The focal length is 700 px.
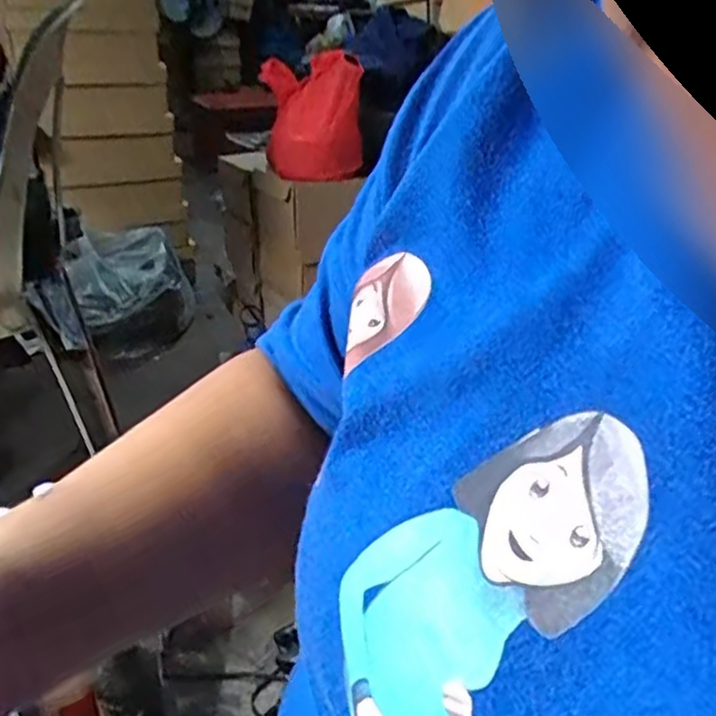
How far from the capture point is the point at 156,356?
65.81 inches

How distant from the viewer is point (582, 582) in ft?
0.455

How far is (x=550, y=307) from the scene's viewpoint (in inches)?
7.02

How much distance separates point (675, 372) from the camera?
140 mm

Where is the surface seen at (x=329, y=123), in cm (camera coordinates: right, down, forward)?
(-4.3, -35.7, 106.7)

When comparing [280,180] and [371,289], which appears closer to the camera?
[371,289]

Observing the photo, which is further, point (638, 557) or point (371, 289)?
point (371, 289)

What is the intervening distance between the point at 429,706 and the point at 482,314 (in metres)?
0.099

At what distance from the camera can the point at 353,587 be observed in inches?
6.70

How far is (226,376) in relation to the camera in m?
0.352

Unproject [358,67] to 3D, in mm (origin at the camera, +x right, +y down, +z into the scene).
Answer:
(1, -437, 1055)

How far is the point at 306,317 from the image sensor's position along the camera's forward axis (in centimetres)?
32.9

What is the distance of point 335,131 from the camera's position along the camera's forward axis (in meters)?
1.071

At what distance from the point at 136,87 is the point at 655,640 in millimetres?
1867

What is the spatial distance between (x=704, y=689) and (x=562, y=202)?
0.121 metres

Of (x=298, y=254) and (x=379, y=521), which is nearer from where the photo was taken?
(x=379, y=521)

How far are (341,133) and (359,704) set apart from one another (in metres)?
1.009

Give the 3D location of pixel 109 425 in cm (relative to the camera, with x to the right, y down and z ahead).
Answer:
(-42.4, 11.5, 119.9)

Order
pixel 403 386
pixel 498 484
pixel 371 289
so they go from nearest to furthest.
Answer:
pixel 498 484 < pixel 403 386 < pixel 371 289

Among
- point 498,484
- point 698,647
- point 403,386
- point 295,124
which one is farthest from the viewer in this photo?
point 295,124

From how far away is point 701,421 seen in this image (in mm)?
131

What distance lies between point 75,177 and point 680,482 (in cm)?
167.7

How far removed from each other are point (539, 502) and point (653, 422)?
1.19 inches
